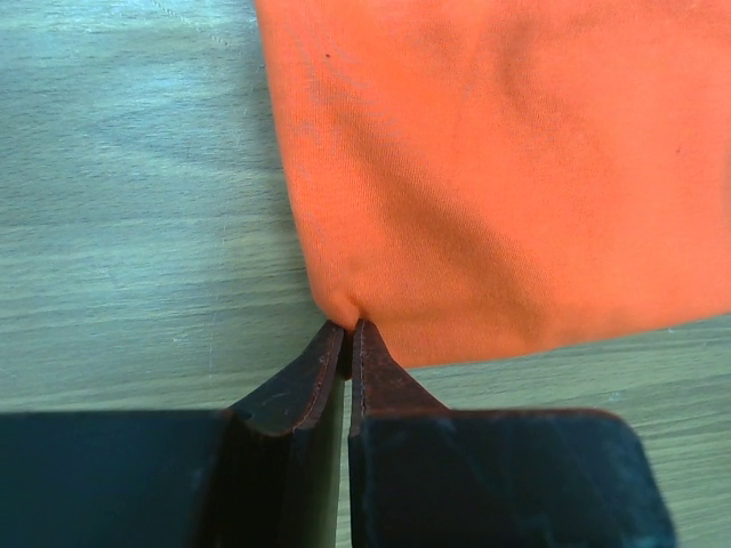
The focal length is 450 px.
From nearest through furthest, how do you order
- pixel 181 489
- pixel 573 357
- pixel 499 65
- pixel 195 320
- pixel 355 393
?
pixel 181 489
pixel 355 393
pixel 499 65
pixel 195 320
pixel 573 357

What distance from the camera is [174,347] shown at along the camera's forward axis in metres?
0.143

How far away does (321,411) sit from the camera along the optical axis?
7.9 cm

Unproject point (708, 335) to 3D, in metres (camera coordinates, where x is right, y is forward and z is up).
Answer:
(0.141, 0.183, -0.023)

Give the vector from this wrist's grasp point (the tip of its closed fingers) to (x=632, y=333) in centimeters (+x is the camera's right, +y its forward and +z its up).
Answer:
(10.0, 0.9, -0.3)

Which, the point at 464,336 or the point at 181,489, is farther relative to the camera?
the point at 464,336

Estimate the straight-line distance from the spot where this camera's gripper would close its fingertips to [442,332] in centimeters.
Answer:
3.1

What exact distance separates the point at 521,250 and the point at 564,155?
0.030 m

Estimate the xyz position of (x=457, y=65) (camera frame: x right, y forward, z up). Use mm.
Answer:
(24, 118, 57)

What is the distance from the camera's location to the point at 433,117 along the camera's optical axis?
12.0cm

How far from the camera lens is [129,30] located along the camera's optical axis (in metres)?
0.109

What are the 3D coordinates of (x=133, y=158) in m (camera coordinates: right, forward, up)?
(-0.064, 0.120, 0.033)

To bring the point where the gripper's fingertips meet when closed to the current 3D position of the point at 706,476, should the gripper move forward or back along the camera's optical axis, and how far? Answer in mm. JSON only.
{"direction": "forward", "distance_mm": 71}

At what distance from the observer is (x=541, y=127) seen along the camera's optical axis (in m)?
0.127

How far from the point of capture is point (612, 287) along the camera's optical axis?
14.1 cm

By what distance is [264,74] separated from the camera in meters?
0.118

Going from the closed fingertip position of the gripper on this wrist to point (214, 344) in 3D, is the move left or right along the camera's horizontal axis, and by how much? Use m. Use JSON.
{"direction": "left", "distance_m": 0.045}

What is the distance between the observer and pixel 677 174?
138 mm

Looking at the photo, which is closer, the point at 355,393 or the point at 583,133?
the point at 355,393

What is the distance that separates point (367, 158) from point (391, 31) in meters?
0.032

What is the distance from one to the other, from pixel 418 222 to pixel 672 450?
0.587 feet

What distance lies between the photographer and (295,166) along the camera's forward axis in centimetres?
11.9

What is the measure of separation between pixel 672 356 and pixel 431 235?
128mm

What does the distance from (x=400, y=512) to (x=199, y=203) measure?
11.6 centimetres

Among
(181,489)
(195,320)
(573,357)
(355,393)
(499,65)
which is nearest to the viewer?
(181,489)

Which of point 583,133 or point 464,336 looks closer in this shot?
point 583,133

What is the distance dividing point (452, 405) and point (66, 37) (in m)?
0.165
